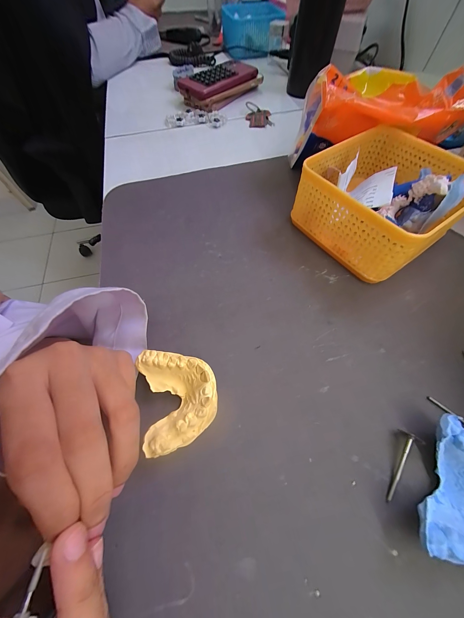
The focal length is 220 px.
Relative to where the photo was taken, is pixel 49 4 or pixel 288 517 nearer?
pixel 288 517

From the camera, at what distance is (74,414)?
0.324 ft

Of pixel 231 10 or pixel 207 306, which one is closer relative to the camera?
pixel 207 306

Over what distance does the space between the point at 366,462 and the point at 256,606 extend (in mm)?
104

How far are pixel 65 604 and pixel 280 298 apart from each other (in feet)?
0.688

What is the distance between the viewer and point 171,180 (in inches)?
12.12

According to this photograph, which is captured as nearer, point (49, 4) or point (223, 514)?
point (223, 514)

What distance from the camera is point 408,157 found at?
239mm

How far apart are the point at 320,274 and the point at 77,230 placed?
1.598 m

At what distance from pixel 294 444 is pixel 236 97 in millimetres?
570

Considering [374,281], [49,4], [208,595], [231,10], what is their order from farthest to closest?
[231,10] > [49,4] > [374,281] > [208,595]

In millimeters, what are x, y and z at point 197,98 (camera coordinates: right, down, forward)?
(-63, -387, 403)

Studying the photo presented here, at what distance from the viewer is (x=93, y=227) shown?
1332mm

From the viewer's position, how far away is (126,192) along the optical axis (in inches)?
11.82

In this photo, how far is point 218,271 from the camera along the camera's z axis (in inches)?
9.18

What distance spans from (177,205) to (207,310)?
0.157m

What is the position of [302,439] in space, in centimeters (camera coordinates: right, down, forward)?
(5.1, 9.6, 16.0)

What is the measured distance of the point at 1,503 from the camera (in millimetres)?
152

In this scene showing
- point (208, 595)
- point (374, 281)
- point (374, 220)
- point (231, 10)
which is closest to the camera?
point (208, 595)

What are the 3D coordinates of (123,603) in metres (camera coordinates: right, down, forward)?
(-0.061, 0.167, 0.124)

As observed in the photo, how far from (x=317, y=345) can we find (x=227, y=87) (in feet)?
1.614

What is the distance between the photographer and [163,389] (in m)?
0.166

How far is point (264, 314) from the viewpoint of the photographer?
207 mm
